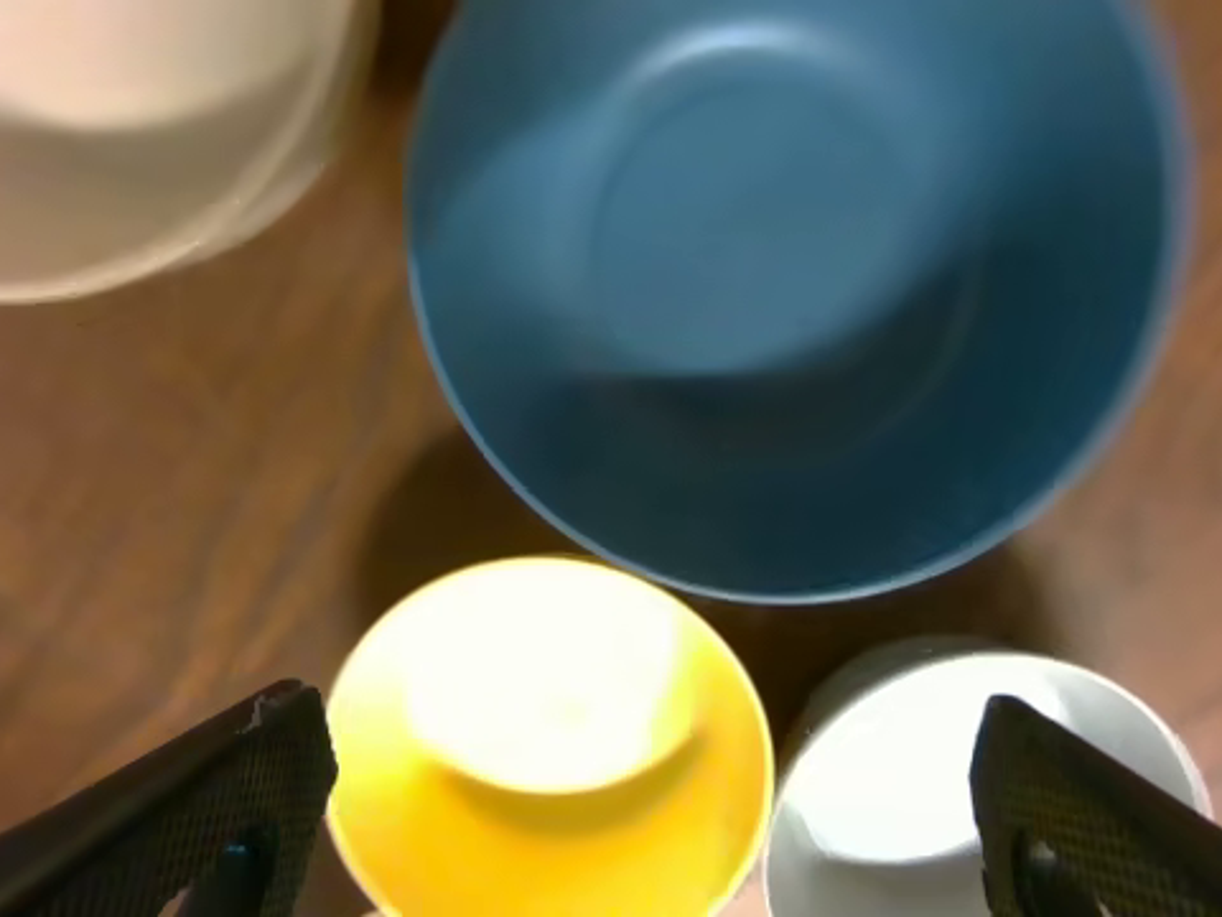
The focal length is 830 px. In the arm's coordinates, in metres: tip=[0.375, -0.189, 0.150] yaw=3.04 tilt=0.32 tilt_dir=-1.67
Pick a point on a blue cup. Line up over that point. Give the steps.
Blue cup: pixel (803, 217)
Spot straight below the gripper: (640, 566)
Offset right in the picture ≈ 0.046 m
Offset up in the picture ≈ 0.088 m
Picture right, in the arm's axes = (cos(yaw), sin(yaw)) = (cos(3.04), sin(3.04)) = (-0.995, 0.101)
Picture up, in the arm's axes = (-sin(yaw), cos(yaw)) = (-0.101, -0.995)
Move = offset right × picture right + offset up × picture up = 0.046 × (-0.995, 0.101) + 0.088 × (-0.101, -0.995) = (-0.055, -0.083) m
Target = tip + move = (0.375, -0.189) + (-0.055, -0.083) = (0.320, -0.272) m
Distance to move = √((-0.055)² + (-0.083)²) = 0.100 m
Already lined up (within 0.02 m)? 0.100 ≥ 0.02, so no
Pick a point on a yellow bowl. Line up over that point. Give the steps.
Yellow bowl: pixel (599, 818)
Spot straight below the gripper: (640, 566)
Offset right in the picture ≈ -0.012 m
Offset up in the picture ≈ -0.098 m
Picture right, in the arm's axes = (cos(yaw), sin(yaw)) = (cos(3.04), sin(3.04)) = (-0.995, 0.101)
Picture up, in the arm's axes = (-sin(yaw), cos(yaw)) = (-0.101, -0.995)
Move = offset right × picture right + offset up × picture up = -0.012 × (-0.995, 0.101) + (-0.098) × (-0.101, -0.995) = (0.022, 0.096) m
Target = tip + move = (0.375, -0.189) + (0.022, 0.096) = (0.397, -0.093) m
Distance to move = √(0.022² + 0.096²) = 0.098 m
Already lined up (within 0.02 m)? 0.098 ≥ 0.02, so no
